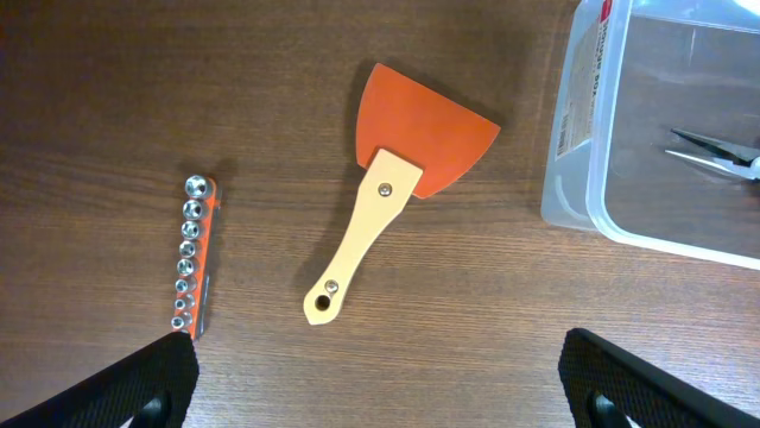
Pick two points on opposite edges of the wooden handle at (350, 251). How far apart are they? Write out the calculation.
Actual size ≈ 12.7 cm
Edges: (312, 323), (402, 159)
Size in pixels = √((402 − 312)² + (323 − 159)²) = 187 px
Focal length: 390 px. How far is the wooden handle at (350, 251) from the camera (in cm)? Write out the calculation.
Depth = focal length × actual size ÷ size in pixels = 390 × 12.7 ÷ 187 = 26.5 cm
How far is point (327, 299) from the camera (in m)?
0.266
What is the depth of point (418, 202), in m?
0.278
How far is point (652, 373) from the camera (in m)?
0.069
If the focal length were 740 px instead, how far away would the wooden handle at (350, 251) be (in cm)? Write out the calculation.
Depth = focal length × actual size ÷ size in pixels = 740 × 12.7 ÷ 187 = 50.3 cm
